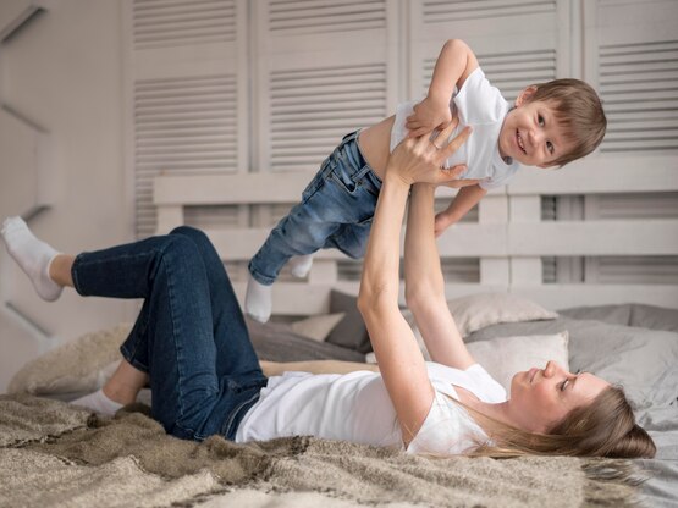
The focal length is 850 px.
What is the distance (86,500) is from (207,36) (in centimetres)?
272

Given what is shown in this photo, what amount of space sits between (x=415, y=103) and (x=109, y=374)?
3.89 feet

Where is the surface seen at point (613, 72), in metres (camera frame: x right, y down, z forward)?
(0.97, -0.64, 3.02)

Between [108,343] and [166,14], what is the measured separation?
63.9 inches

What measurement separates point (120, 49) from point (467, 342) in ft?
7.19

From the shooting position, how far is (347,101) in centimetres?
338

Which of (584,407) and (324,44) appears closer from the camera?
(584,407)

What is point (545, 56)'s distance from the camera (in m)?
3.11

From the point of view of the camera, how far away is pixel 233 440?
1682 millimetres

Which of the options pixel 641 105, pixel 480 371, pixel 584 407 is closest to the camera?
pixel 584 407

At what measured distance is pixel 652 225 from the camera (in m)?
2.91

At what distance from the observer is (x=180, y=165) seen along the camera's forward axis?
3651 millimetres

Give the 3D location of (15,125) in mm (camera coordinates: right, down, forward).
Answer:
(-1442, -574, 3808)

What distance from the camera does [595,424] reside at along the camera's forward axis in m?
1.50

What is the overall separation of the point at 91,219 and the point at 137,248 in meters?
2.10

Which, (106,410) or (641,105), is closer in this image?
(106,410)

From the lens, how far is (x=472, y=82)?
1.68 meters

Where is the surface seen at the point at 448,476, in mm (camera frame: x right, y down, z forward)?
(168, 340, 1302)

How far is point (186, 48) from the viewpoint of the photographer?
142 inches

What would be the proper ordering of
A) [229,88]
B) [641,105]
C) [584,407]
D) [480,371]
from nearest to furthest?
[584,407]
[480,371]
[641,105]
[229,88]

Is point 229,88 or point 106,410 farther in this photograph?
point 229,88

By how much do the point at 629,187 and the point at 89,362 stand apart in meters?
1.87

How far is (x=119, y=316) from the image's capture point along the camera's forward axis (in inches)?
148
